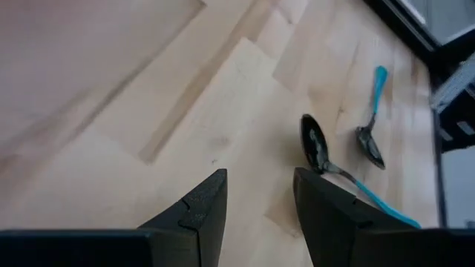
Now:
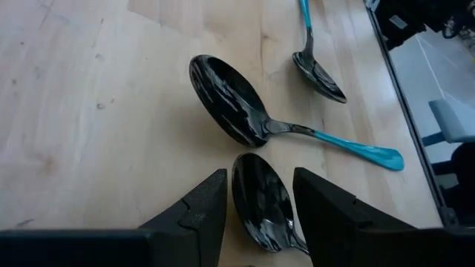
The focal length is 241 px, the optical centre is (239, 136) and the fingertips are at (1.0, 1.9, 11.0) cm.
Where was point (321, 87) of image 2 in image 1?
[369, 154]
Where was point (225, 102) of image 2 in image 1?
[311, 142]
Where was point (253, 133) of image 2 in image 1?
[317, 165]
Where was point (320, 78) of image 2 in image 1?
[370, 148]
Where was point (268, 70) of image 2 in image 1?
[337, 132]
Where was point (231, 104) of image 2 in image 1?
[313, 144]
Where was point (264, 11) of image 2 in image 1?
[346, 93]
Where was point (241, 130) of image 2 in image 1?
[312, 160]
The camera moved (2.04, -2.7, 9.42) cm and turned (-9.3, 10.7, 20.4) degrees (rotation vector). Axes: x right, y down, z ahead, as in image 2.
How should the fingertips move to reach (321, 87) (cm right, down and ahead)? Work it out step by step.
In image 1: (369, 154)
Lens distortion: small, but the shift is too small to rely on once the turn is undone
Depth: about 16.4 cm
Right of the camera = (x - centre x) * depth / focal length = (321 - 239) * 16.4 / 241 = 5.6 cm
Down from the camera = (y - centre y) * depth / focal length = (87 - 136) * 16.4 / 241 = -3.3 cm
Offset = (right, down, depth) - fingertips = (5.6, -3.3, 16.4) - (1.0, 1.9, 11.0) = (4.6, -5.2, 5.4) cm
Would closing now pinch that exact spot? no
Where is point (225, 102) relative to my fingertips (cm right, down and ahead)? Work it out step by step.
In image 1: (311, 142)
Lens distortion: small
With the camera's turn undone = (311, 142) rotated by (9.3, -10.7, -20.4) degrees = (256, 87)
Disparity in x = 256 - 225 = 31 px
Pixels from centre = 256 - 239 = 17 px
Depth = (focal length * move right - pixels from centre * move ahead) / disparity = (241 * 2.04 - 17 * 9.42) / 31 = (491.64 - 160.14) / 31 = 331.5 / 31 = 10.7 cm
Right of the camera = (x - centre x) * depth / focal length = (225 - 239) * 10.7 / 241 = -0.6 cm
Down from the camera = (y - centre y) * depth / focal length = (102 - 136) * 10.7 / 241 = -1.5 cm
Offset = (right, down, depth) - fingertips = (-0.6, -1.5, 10.7) - (1.0, 1.9, 11.0) = (-1.6, -3.4, -0.3) cm
Would closing now pinch that exact spot? no
